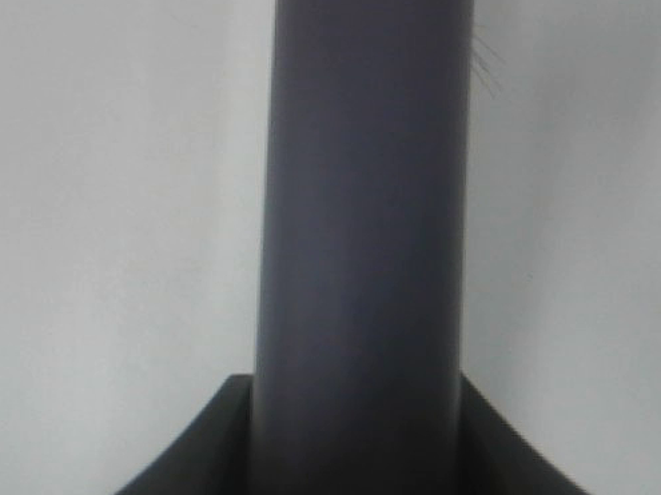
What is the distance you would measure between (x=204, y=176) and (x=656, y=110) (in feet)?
0.526

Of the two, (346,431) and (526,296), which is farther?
(526,296)

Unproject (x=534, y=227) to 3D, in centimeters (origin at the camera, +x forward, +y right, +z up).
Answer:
(24.1, 7.4, 0.7)

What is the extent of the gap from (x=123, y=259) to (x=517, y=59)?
0.156 m

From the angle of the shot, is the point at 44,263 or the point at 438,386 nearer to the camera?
the point at 438,386

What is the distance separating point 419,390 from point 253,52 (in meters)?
0.170

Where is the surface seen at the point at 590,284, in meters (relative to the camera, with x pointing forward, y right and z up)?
(0.245, 0.096, -0.014)

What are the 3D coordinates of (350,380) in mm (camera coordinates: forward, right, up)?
(86, 3, -17)

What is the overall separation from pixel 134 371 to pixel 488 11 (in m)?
0.179

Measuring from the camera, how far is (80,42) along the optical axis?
229 mm

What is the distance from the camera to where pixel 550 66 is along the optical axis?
0.232m

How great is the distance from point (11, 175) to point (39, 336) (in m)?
0.059

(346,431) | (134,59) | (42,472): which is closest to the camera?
(346,431)

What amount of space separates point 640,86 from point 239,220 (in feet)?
0.486

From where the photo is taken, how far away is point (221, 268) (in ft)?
0.795

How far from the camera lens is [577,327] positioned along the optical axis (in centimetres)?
24.7

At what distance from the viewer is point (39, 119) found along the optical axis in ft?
0.766

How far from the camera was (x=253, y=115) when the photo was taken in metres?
0.234

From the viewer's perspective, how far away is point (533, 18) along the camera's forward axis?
0.751 ft

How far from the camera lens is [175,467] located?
0.085 meters

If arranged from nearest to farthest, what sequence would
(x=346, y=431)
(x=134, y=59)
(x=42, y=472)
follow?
(x=346, y=431) → (x=134, y=59) → (x=42, y=472)

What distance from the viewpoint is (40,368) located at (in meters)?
0.247
